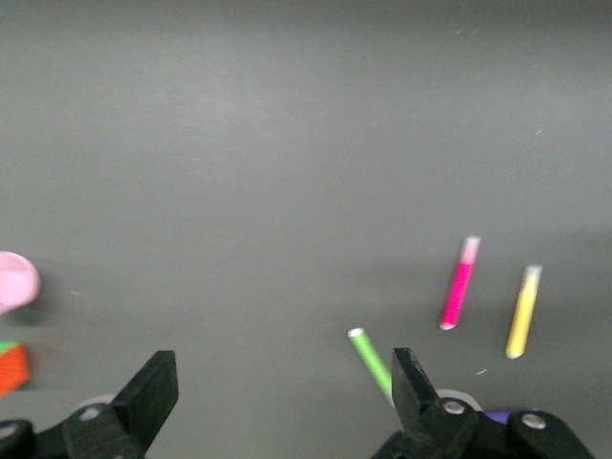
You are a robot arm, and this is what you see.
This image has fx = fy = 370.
Query: What's the depth of the point at (515, 102) in this frame?
A) 659 millimeters
B) 469 millimeters
Result: B
Query: Where along the depth axis is the point at (42, 240), counting from the camera?
A) 171 millimeters
B) 935 millimeters
C) 531 millimeters
D) 301 millimeters
Result: C
Query: Taking 200 millimeters as the threshold, is the point at (10, 283) beyond it from the camera?
A) No
B) Yes
Result: B
Query: Is it the point at (370, 40) or the point at (281, 438) that's farther from the camera?
A) the point at (370, 40)
B) the point at (281, 438)
Result: B
